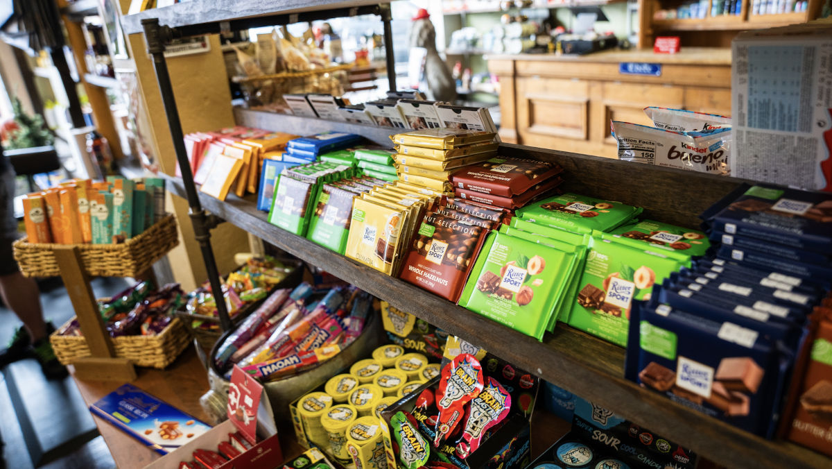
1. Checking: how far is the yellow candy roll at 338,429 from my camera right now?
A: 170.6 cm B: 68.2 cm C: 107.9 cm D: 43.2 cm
B: 68.2 cm
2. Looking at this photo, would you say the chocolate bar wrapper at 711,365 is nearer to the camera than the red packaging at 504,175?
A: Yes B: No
A: Yes
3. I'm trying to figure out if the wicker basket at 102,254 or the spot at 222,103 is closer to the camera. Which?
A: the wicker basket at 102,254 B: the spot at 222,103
A: the wicker basket at 102,254
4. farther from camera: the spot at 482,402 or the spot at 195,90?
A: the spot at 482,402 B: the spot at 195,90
B: the spot at 195,90
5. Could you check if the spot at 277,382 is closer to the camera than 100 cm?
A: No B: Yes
B: Yes
